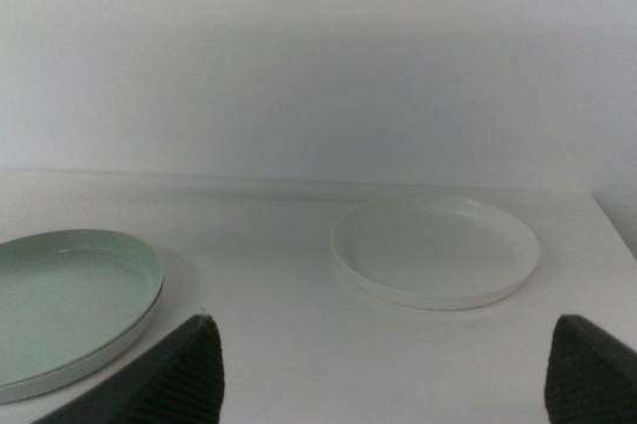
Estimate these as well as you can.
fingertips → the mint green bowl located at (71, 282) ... 40.4 cm
